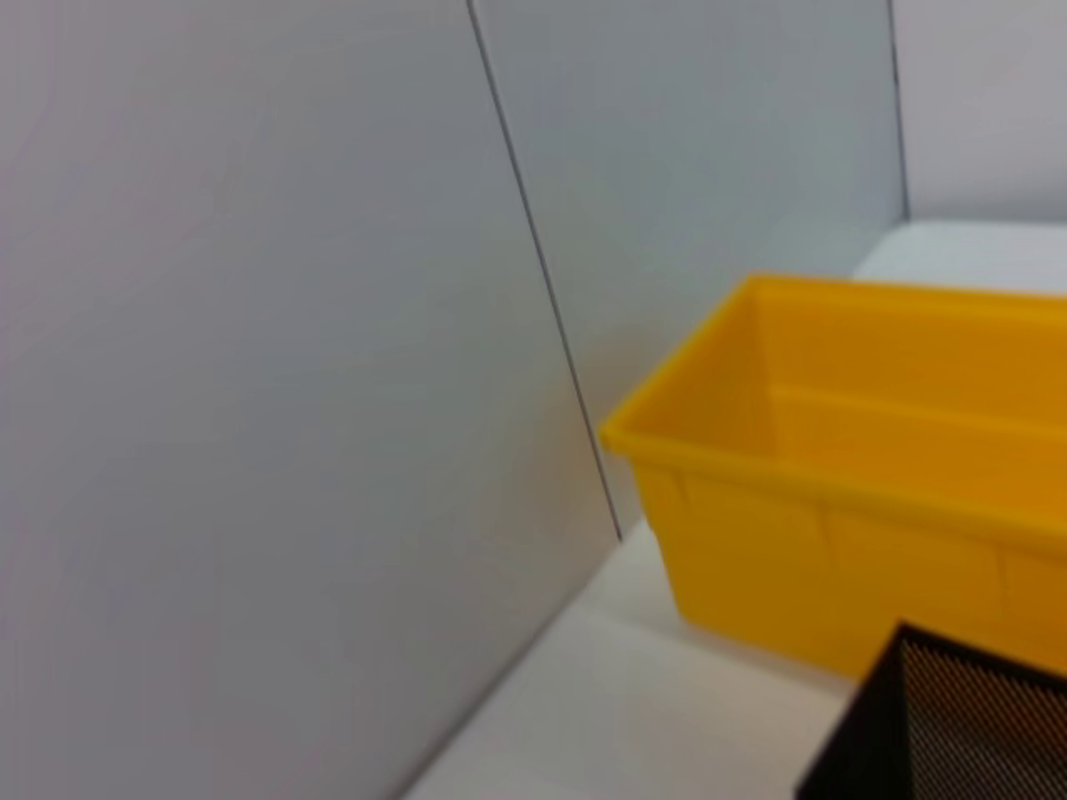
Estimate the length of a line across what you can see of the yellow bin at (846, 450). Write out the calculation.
Real size ≈ 17.5 cm
Edges: (834, 282), (834, 669)
Apparent size = 669 - 282 = 387 px
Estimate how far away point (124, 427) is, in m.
0.329
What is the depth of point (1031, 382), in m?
0.439
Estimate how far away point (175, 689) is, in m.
0.360
